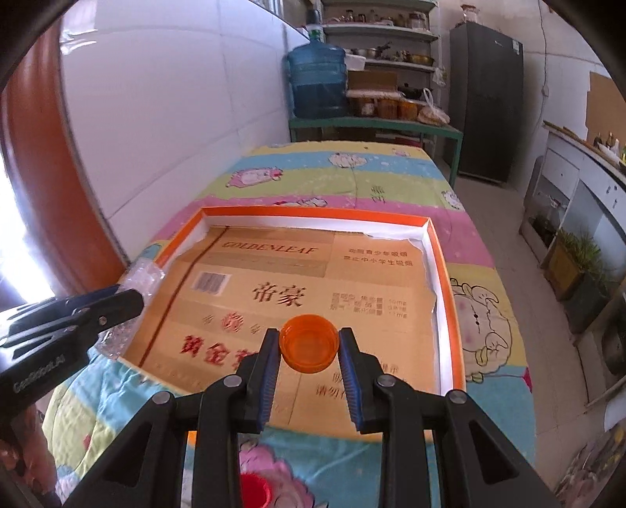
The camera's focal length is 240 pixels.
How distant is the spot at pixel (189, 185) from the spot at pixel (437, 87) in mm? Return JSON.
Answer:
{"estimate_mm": 2139}
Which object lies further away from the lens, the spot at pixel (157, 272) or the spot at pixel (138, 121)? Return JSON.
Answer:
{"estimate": "spot at pixel (138, 121)"}
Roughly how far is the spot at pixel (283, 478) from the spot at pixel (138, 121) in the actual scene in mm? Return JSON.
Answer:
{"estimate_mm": 470}
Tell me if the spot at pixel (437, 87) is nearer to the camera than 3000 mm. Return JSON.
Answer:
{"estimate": true}
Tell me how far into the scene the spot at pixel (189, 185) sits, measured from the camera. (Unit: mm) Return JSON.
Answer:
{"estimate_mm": 412}
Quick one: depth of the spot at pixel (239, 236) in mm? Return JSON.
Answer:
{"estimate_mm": 297}
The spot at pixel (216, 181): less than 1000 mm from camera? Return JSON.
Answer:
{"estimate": true}
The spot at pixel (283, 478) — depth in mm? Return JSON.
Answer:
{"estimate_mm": 111}
